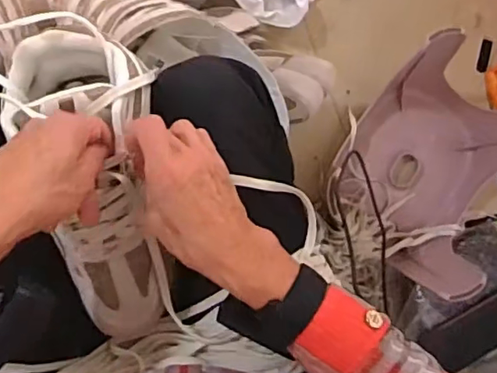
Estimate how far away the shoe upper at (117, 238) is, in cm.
46.5
